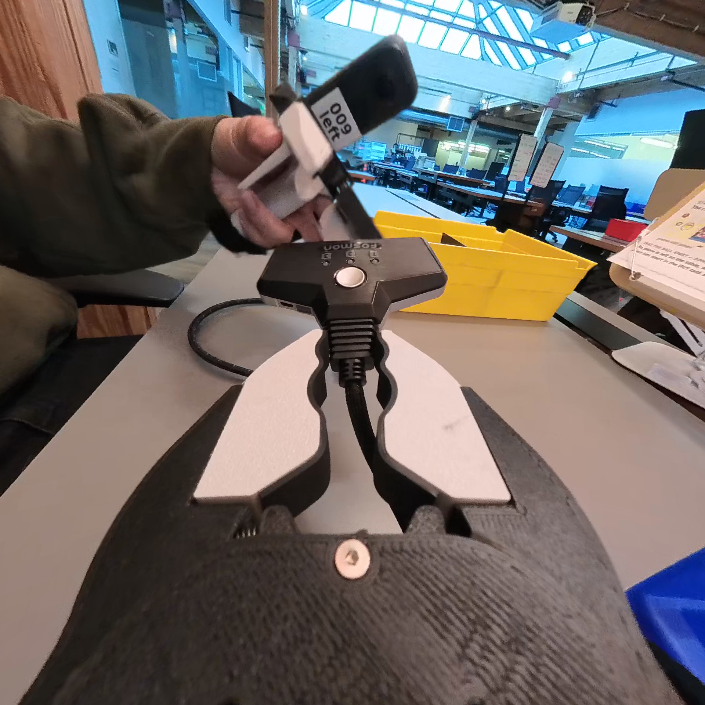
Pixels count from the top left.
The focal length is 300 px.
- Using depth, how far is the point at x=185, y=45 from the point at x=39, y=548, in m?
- Roughly 6.709 m
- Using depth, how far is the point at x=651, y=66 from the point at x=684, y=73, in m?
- Roughly 0.535 m
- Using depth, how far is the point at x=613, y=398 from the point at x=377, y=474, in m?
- Roughly 0.378 m
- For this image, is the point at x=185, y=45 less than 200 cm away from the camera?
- No
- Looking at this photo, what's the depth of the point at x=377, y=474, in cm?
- Roughly 7.8 cm
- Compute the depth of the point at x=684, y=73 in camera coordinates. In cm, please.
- Roughly 490.3 cm
